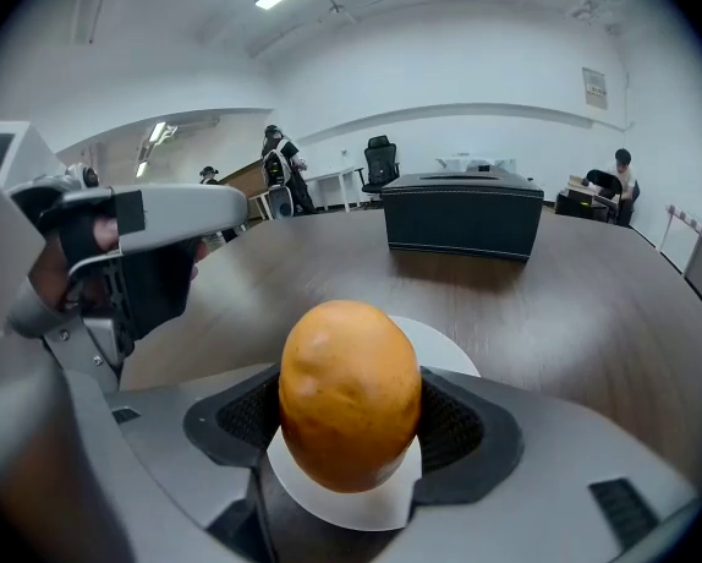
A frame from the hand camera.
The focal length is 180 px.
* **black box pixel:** column 464, row 213
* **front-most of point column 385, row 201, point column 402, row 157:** point column 385, row 201
